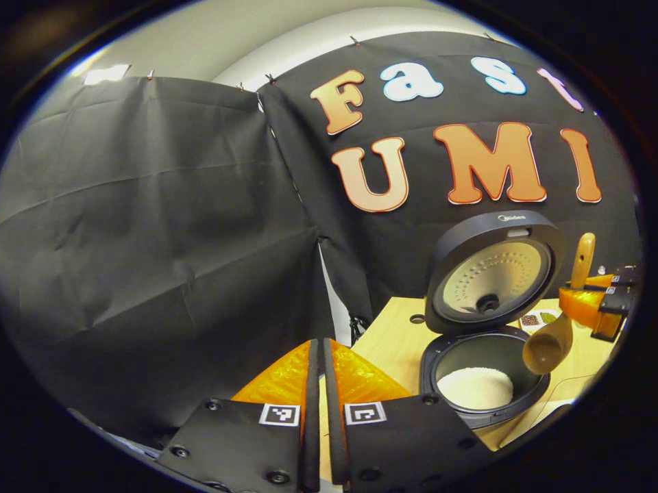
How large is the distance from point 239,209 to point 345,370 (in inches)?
29.48

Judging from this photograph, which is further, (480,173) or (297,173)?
(297,173)

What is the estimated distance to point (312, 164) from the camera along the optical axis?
967mm

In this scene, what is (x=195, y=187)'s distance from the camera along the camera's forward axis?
1.911ft

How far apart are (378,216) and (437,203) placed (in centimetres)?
26.1

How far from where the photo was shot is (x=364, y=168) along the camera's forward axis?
821 mm

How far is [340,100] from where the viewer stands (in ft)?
2.444

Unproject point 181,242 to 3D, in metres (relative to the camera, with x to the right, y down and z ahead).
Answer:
(-0.424, -0.016, 0.527)

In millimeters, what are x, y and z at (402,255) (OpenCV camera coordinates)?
(309, 40, 877)

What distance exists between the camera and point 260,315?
0.765 m

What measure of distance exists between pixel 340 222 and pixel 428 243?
1.408 feet

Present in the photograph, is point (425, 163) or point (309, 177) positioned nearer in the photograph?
point (425, 163)

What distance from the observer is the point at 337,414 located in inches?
2.39

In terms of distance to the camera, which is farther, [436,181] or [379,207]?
[379,207]

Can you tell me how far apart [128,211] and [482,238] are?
72.9 centimetres

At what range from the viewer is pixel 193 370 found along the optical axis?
1.618 feet

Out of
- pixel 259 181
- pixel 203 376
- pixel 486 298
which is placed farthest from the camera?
pixel 259 181

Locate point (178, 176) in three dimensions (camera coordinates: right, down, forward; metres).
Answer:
(-0.462, -0.254, 0.531)

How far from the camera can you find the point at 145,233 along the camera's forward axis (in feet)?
1.415

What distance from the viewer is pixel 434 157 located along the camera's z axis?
628 mm

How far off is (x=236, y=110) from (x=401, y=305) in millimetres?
1217

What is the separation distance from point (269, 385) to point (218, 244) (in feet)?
2.147

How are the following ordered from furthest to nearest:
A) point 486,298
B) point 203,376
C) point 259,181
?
1. point 259,181
2. point 203,376
3. point 486,298
